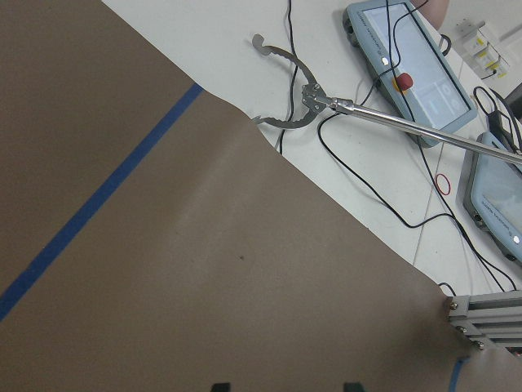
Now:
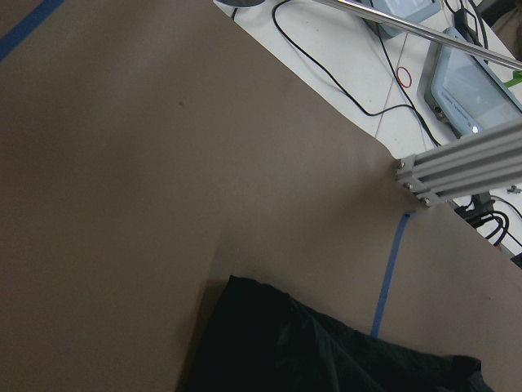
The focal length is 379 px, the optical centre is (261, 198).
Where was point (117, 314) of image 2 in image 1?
out of view
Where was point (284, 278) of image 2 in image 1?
out of view
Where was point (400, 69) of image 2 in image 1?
[439, 176]
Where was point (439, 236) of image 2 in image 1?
[493, 380]
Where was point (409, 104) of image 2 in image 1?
[449, 212]
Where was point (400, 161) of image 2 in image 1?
[453, 300]
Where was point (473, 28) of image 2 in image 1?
[508, 130]
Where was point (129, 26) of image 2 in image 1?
[194, 182]
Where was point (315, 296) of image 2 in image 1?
out of view
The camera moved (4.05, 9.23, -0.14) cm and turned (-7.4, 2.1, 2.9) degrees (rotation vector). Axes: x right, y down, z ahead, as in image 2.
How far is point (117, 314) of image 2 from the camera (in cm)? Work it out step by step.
In image 1: out of view, so can't triangulate
Estimated depth ≈ 26.1 cm
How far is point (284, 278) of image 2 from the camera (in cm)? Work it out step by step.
In image 1: out of view, so can't triangulate
Estimated depth ≈ 33.6 cm
